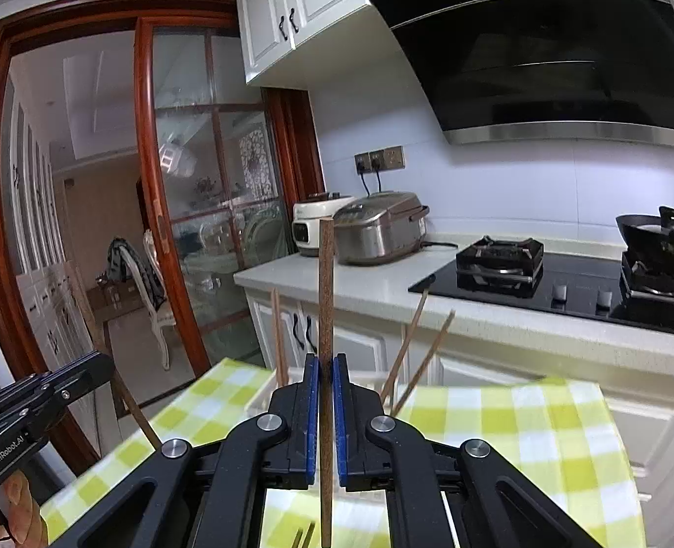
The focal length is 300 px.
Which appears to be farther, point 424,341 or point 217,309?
point 217,309

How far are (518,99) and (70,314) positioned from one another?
10.546 ft

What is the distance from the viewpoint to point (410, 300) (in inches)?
25.12

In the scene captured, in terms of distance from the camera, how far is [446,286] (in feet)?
2.190

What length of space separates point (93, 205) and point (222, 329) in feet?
14.499

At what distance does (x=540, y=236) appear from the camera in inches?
33.67

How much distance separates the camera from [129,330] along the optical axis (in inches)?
125.31

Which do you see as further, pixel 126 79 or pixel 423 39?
pixel 126 79

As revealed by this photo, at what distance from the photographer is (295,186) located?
4.933 ft

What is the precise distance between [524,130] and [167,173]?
1.320 meters

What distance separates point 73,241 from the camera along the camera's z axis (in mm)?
3500

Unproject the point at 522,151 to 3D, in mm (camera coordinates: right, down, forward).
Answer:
(616, -412, 812)

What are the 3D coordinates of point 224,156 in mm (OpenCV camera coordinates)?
(-514, -549, 1262)

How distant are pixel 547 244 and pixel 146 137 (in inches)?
59.77

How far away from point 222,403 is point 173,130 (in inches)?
44.69

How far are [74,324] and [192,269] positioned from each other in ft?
6.306

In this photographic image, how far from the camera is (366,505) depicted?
280 mm

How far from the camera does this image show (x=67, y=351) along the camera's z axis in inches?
54.12

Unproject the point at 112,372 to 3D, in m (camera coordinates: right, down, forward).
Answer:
(-0.137, 0.059, 0.142)

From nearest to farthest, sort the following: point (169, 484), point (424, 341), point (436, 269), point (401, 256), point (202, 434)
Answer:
point (169, 484) < point (202, 434) < point (424, 341) < point (436, 269) < point (401, 256)

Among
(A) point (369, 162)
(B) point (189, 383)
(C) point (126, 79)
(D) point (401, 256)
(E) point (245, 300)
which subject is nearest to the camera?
(D) point (401, 256)

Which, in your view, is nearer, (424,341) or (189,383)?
(424,341)

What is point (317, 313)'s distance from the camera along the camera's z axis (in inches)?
34.90
